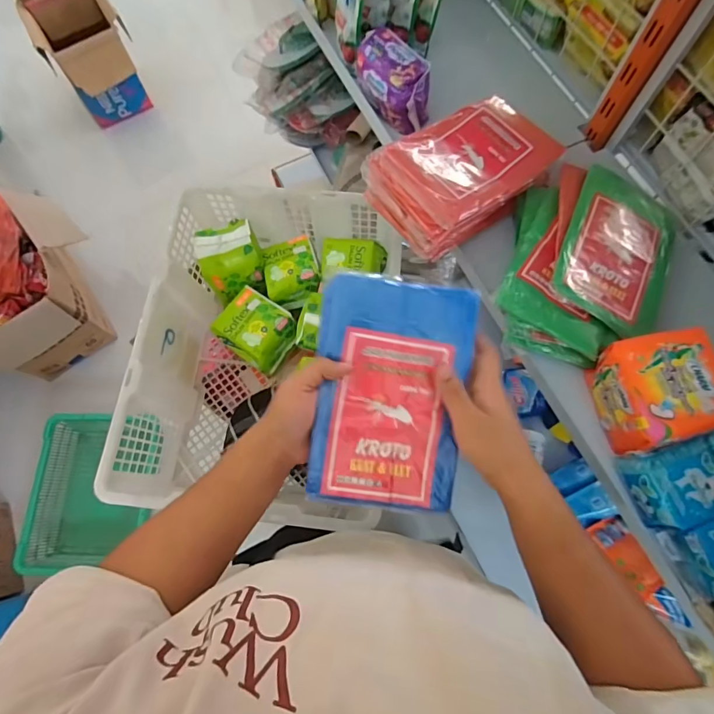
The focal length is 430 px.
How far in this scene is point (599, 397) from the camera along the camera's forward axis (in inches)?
19.42

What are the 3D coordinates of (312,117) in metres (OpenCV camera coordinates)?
(-0.104, -0.558, 1.005)

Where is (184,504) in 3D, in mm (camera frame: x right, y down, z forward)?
(-148, 126, 370)

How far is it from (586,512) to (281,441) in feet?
2.259

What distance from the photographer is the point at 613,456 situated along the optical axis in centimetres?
49.1

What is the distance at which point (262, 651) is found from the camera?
237 millimetres

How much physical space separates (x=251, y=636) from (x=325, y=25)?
84.3 cm

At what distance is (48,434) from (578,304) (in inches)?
57.31

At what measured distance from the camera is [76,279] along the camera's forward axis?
138.6 cm

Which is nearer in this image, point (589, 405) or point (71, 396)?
point (589, 405)

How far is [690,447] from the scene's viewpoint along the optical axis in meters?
0.438

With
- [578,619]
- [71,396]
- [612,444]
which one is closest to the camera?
[578,619]

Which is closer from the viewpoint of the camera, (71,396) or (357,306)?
(357,306)

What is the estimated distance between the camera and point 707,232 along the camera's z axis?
1.918 ft

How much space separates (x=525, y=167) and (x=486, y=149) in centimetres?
5.4

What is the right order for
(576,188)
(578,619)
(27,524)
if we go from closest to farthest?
(578,619) < (576,188) < (27,524)

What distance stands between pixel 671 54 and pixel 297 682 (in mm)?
729

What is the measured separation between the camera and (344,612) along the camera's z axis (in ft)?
0.893

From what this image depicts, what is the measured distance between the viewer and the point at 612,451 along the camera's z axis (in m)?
0.493

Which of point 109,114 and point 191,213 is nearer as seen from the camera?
point 191,213

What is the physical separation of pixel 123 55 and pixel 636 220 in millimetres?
1883

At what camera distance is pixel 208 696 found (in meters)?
0.200

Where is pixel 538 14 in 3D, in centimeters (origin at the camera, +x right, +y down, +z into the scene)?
(28.1, -53.1, 66.9)
